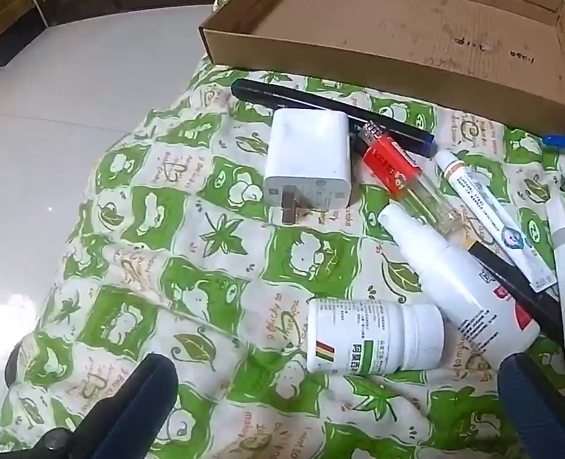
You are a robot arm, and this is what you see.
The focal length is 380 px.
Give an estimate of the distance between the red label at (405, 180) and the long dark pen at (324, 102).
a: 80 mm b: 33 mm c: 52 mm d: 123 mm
a
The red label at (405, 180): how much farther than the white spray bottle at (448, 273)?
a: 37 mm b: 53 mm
a
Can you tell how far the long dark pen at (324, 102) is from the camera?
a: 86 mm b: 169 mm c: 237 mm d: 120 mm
c
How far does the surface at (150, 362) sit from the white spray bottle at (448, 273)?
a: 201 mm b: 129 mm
b
